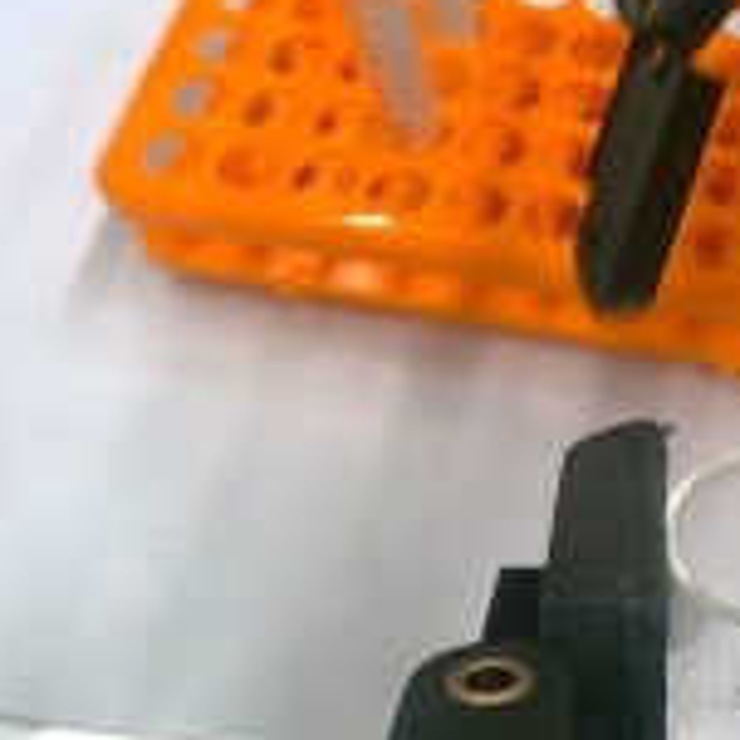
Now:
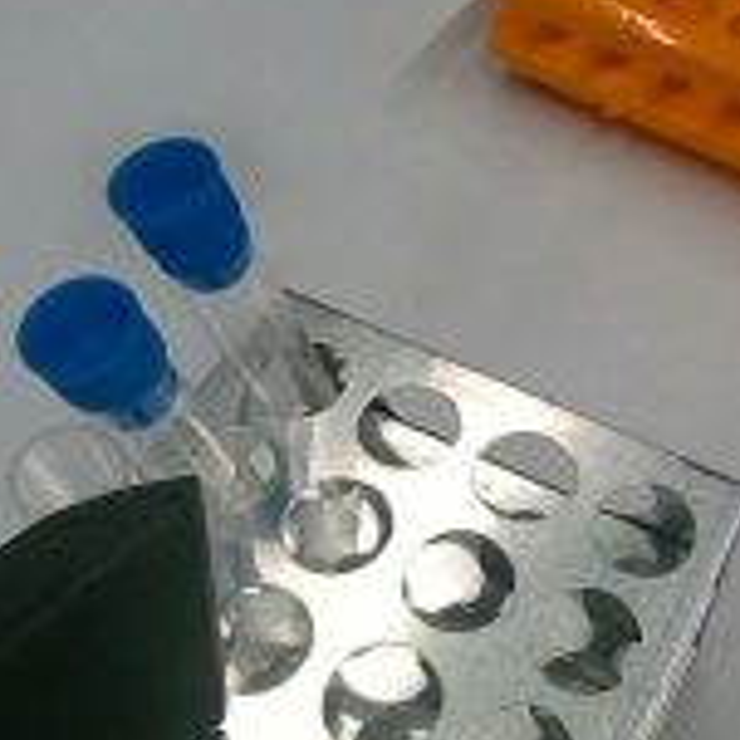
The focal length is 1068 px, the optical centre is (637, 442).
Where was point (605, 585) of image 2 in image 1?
out of view
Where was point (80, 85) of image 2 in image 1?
out of view
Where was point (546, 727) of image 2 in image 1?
out of view
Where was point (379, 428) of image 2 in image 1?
out of view
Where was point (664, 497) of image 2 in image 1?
out of view
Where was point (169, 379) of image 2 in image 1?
out of view
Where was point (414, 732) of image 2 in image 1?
out of view
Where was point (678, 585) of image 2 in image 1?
out of view
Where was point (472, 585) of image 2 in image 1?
out of view
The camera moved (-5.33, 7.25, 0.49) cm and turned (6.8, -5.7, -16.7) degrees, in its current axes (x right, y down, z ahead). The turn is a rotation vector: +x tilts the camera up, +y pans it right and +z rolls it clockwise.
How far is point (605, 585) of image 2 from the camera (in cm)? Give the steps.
Match in image 1: out of view, so can't triangulate
Estimated depth ≈ 18.1 cm
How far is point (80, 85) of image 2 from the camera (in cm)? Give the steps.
Match in image 1: out of view, so can't triangulate
Estimated depth ≈ 33.5 cm
